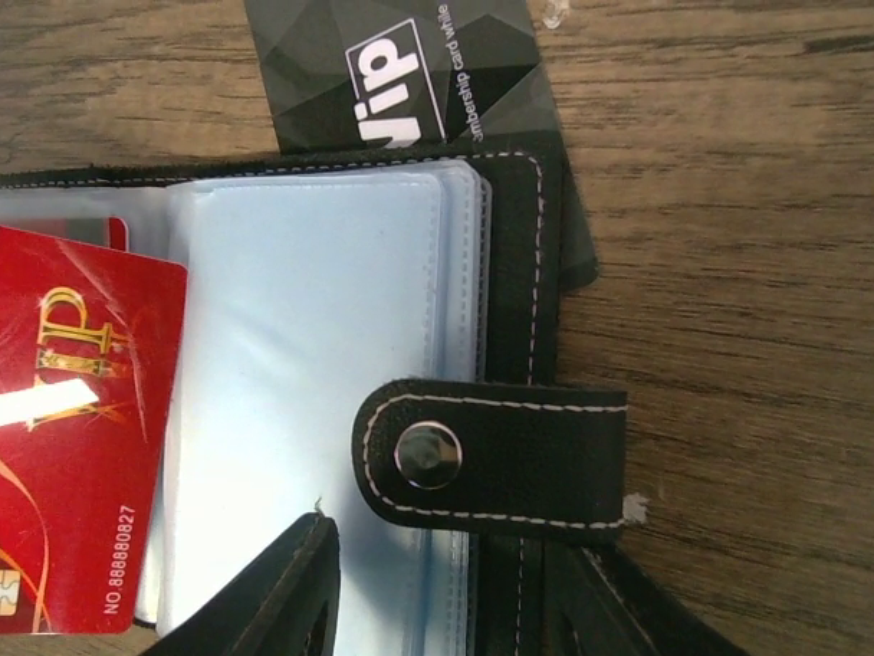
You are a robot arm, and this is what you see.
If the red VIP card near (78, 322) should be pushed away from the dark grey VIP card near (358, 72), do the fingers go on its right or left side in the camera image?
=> right
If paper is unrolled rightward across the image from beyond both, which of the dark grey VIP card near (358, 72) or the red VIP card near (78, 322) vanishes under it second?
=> the dark grey VIP card
